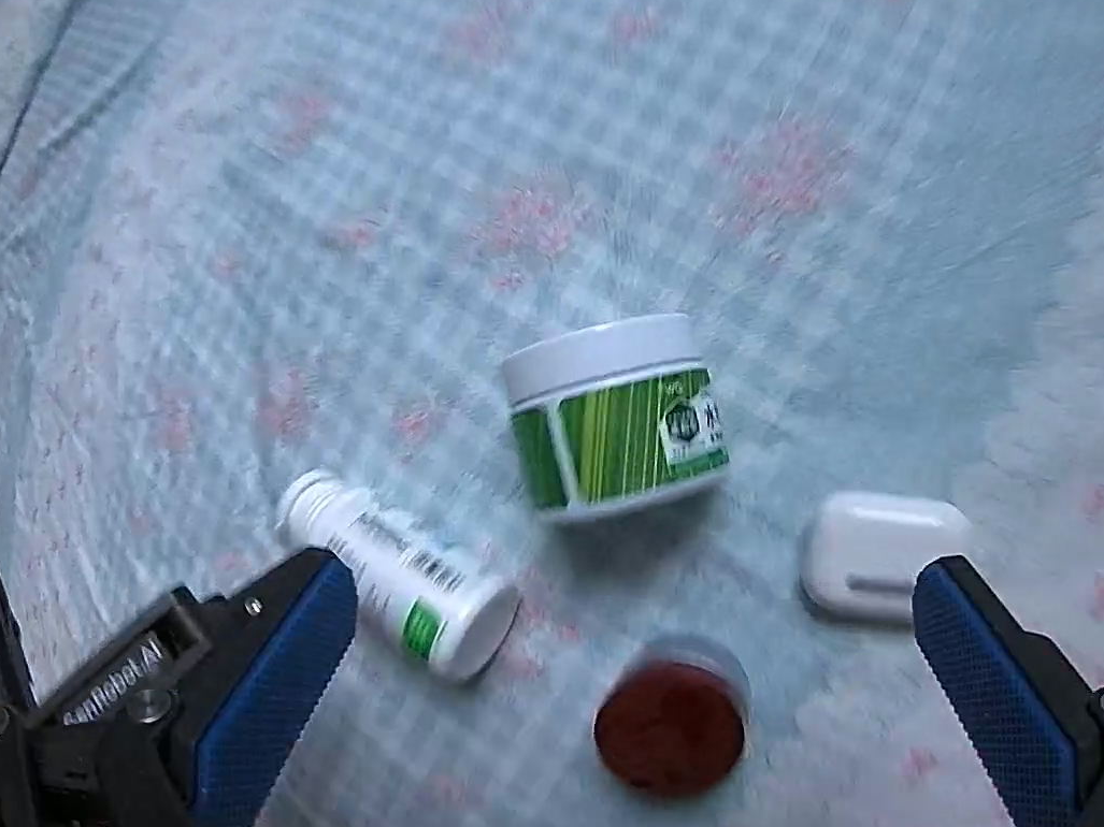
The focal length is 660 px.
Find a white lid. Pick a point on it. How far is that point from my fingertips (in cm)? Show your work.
Where the fingertips would meet: pixel (637, 554), depth ≈ 12.9 cm
White lid: pixel (603, 351), depth ≈ 21.3 cm
Forward = object depth - fingertip depth = 21.3 - 12.9 = 8.4 cm
Right of the fingertips ≈ -1.0 cm
Down from the fingertips ≈ -4.3 cm
Straight-line distance = √(forward² + right² + down²) = √(8.4² + (-1.0)² + (-4.3)²) = 9.5 cm
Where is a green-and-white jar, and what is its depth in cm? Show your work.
Location: (615, 414)
Edges: (516, 442), (711, 394)
Size in the image = √((711 - 516)² + (442 - 394)²) = 201 px
True size ≈ 6.8 cm
Depth = focal length × true size / size in the image = 660 × 6.8 / 201 = 22.3 cm
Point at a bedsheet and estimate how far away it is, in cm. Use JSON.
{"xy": [1033, 201], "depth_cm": 22.8}
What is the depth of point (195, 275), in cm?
36.1
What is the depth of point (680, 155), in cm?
27.5
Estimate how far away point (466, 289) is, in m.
0.299
